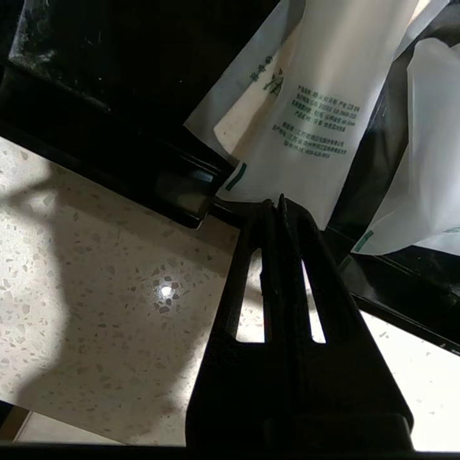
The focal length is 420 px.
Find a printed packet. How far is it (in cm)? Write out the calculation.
Location: (313, 108)
Edges: (281, 85), (368, 120)
Apparent size = sqrt((368 - 281)^2 + (120 - 85)^2) = 94 px
Real size: about 2.7 cm
Distance from the camera = focal length * real size / apparent size = 420 * 2.7 / 94 = 12.1 cm
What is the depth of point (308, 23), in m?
0.113
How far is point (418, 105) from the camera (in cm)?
11.8
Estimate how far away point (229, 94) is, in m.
0.136
